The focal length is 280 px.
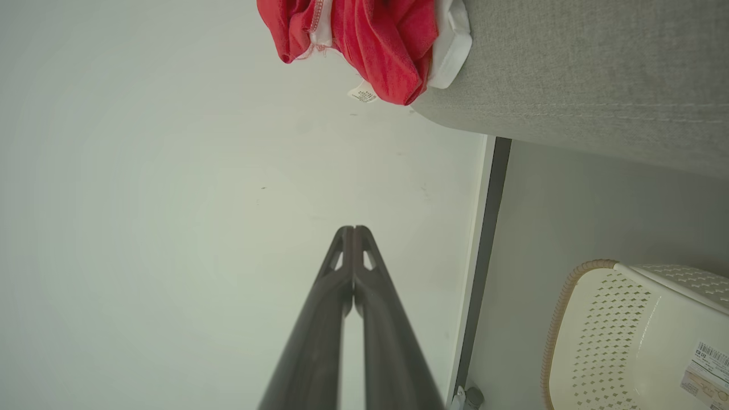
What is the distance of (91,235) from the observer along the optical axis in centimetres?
63.8

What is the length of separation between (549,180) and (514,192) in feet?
0.341

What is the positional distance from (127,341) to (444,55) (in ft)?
3.421

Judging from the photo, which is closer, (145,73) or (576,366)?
(576,366)

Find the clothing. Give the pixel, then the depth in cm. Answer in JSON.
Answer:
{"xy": [370, 40], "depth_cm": 20.6}

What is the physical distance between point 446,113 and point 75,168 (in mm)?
767

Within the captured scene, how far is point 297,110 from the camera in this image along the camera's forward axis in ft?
1.905

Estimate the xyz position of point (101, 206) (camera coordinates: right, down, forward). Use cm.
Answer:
(-60.0, -4.8, 61.4)

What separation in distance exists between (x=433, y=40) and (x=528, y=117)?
0.305ft

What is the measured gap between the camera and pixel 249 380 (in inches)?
34.40

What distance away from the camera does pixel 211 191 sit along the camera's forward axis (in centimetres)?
62.8

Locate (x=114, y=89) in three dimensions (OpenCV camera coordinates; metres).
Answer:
(-0.495, -0.275, 0.526)

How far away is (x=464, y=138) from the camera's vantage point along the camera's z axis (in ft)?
2.112

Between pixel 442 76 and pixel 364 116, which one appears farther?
pixel 364 116

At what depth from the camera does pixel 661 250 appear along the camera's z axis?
0.374 metres

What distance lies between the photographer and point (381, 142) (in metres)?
0.627

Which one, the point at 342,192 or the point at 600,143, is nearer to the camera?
the point at 600,143

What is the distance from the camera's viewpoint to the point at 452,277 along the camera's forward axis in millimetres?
804
